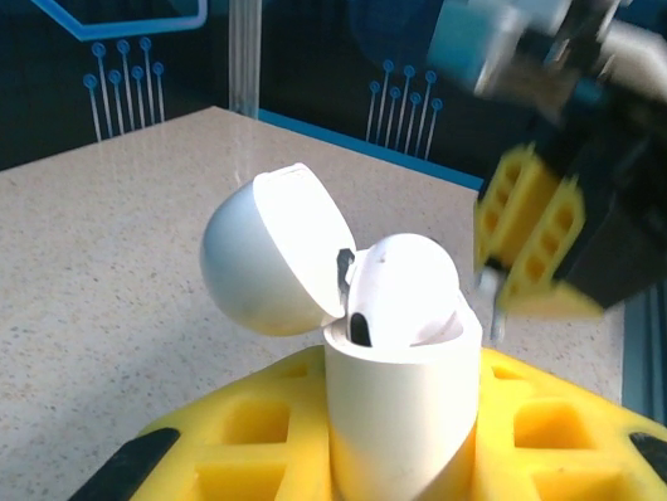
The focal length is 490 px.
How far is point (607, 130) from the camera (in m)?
0.176
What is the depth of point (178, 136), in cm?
73.5
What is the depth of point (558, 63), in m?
0.142
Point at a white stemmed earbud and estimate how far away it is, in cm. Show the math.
Pixel: (404, 290)
Endpoints: (349, 291), (458, 291)
Apparent size = 458 - 349 = 109 px
Physical size: about 1.5 cm
Depth = focal length * physical size / apparent size = 490 * 1.5 / 109 = 6.7 cm
